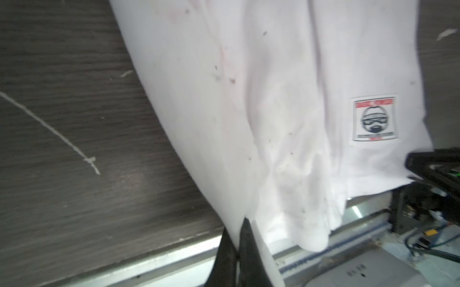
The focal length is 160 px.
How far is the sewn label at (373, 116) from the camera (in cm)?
12.8
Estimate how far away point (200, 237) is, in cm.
13.0
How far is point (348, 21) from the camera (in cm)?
11.5
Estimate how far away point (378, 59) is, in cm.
13.3
